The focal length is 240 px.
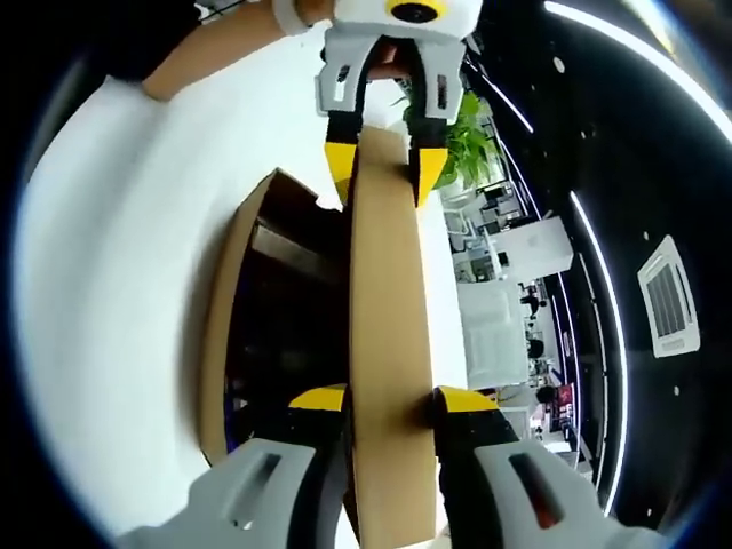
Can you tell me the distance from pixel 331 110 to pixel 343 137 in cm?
2.2

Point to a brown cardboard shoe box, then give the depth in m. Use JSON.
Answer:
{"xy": [217, 344], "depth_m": 0.159}

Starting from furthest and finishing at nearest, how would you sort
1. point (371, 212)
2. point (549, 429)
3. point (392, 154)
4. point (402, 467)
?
point (549, 429) → point (392, 154) → point (371, 212) → point (402, 467)

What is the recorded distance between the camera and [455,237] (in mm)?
3583

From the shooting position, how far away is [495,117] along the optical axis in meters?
4.54

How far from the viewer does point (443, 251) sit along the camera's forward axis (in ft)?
2.98

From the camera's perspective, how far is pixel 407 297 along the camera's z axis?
12.6 cm

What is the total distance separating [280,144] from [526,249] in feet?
17.14

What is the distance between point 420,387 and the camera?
106mm

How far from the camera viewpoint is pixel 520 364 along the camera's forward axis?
0.84 metres

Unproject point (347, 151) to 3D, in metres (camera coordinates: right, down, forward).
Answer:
(-0.024, -0.085, 0.143)

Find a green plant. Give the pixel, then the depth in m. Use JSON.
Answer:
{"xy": [463, 133], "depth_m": 0.507}

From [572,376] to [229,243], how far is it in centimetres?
653.8

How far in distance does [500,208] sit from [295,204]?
5590 millimetres

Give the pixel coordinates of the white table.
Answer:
(114, 264)

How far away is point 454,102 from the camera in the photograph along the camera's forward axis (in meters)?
0.12

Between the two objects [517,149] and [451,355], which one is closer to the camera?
[451,355]

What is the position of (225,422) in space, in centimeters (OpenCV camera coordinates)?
(-11.6, 10.6, 12.6)

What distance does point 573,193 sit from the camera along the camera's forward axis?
318.1 cm

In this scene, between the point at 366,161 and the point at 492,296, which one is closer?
the point at 366,161
